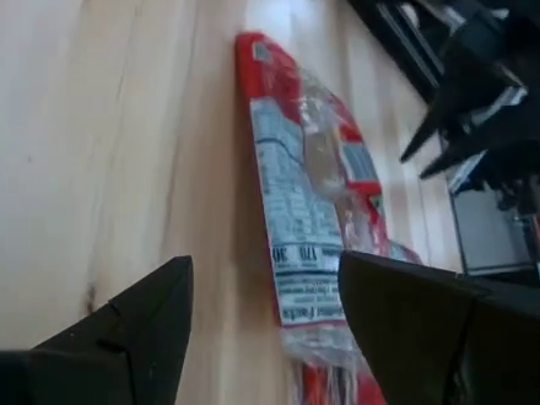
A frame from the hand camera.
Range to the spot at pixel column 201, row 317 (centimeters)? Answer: 19.2 centimeters
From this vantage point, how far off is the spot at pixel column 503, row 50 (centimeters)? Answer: 25.7 centimeters
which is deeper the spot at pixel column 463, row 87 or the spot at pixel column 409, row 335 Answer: The spot at pixel column 463, row 87
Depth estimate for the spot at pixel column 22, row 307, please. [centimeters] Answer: 13.2 centimeters
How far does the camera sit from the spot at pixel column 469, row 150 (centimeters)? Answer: 27.4 centimeters
